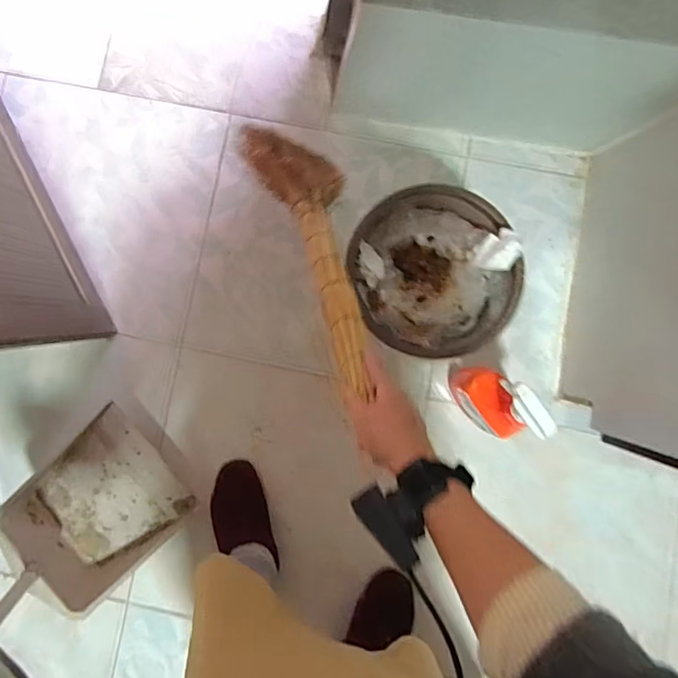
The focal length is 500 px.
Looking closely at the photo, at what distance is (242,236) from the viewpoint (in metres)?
0.980

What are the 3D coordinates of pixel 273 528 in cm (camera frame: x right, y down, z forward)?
(-13.4, 34.9, 97.4)

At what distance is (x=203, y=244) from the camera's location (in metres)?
0.973

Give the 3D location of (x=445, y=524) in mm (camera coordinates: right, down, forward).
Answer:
(78, 141, 430)

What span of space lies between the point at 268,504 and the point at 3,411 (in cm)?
56.1

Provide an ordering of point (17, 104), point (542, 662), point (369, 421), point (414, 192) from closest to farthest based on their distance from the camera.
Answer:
point (542, 662) < point (369, 421) < point (414, 192) < point (17, 104)

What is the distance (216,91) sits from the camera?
3.142 ft

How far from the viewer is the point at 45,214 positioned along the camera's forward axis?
2.866ft

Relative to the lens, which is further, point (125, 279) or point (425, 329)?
point (125, 279)

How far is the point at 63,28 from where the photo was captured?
0.912 meters

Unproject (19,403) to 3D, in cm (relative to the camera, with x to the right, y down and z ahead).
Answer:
(-65.4, 13.2, 93.9)

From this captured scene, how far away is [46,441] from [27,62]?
0.802 m

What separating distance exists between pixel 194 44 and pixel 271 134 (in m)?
0.357

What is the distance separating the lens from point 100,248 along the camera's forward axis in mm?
942

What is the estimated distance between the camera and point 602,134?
0.954 m

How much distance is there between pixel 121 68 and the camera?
36.71 inches

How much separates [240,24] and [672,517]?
1297 millimetres

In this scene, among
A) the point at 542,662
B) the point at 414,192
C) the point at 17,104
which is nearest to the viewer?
the point at 542,662

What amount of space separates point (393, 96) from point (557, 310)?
0.543 m

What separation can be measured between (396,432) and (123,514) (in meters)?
0.647

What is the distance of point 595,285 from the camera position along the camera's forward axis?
39.39 inches

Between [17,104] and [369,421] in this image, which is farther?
[17,104]

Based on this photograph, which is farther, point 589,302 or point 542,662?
point 589,302
